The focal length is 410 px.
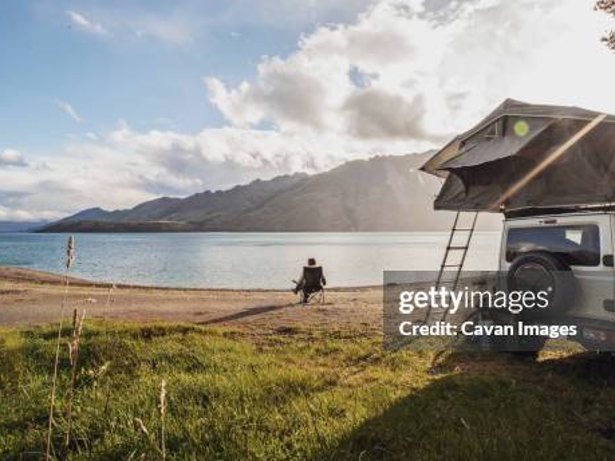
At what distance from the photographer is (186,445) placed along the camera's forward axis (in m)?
4.24

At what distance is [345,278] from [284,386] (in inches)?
1737

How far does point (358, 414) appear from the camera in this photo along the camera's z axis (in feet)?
16.3

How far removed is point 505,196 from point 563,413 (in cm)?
537

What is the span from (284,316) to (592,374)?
882cm

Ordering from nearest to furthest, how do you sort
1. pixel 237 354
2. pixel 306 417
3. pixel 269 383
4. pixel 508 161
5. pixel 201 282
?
1. pixel 306 417
2. pixel 269 383
3. pixel 237 354
4. pixel 508 161
5. pixel 201 282

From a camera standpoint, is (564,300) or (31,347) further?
(31,347)

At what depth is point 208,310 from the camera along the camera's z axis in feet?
52.8

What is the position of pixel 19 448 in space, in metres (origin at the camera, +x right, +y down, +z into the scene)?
(-3.00, 2.27, 4.41)

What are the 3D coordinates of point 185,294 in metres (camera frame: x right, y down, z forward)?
(-7.56, 3.93, 25.90)

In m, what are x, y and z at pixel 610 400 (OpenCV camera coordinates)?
(3.99, 2.23, 5.50)

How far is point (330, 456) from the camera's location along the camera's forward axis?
4074 mm

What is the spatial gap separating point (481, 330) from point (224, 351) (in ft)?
16.7

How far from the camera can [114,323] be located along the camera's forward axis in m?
10.4

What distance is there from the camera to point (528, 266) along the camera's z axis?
261 inches

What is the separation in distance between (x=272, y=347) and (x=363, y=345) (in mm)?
1954

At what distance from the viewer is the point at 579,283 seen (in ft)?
20.6

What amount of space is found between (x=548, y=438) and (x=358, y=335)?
6.14 metres

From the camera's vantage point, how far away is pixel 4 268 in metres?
43.3

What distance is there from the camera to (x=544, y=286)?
642 centimetres

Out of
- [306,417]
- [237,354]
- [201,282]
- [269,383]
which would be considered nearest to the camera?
[306,417]

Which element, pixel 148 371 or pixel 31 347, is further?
pixel 31 347

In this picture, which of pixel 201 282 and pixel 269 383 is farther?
pixel 201 282
